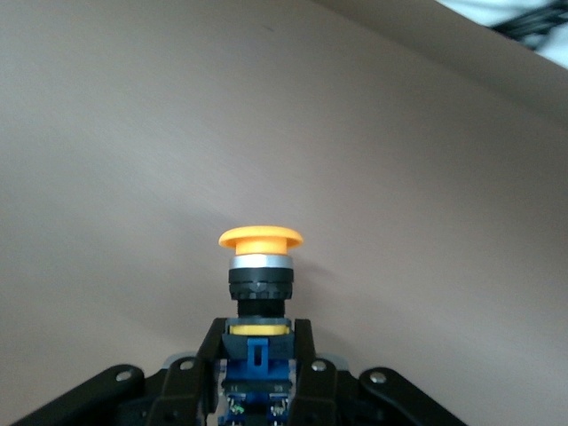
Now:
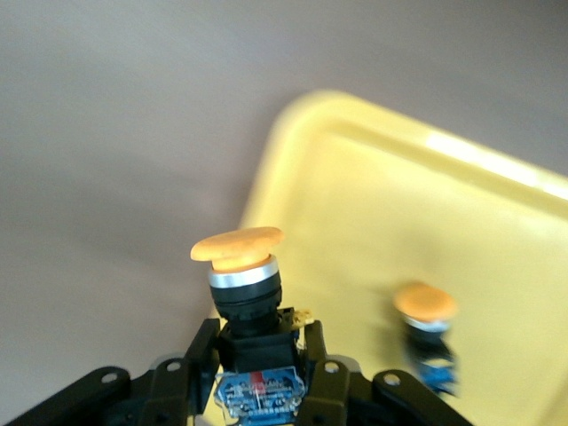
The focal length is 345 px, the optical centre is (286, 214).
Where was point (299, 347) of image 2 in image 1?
moved
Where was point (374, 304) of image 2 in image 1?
out of view
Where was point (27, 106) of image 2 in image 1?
out of view
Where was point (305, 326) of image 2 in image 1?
on the gripper
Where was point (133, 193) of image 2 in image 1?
out of view
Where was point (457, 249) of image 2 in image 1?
out of view
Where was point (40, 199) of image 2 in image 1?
out of view
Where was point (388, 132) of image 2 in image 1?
out of view
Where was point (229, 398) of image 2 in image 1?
moved
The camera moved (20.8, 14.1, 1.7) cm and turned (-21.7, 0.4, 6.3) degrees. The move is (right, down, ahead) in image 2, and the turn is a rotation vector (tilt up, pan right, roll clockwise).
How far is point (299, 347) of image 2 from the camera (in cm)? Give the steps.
In image 1: it moved, so can't triangulate
Estimated depth: about 13.8 cm
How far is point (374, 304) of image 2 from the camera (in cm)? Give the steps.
In image 1: out of view, so can't triangulate
Estimated depth: about 27.3 cm
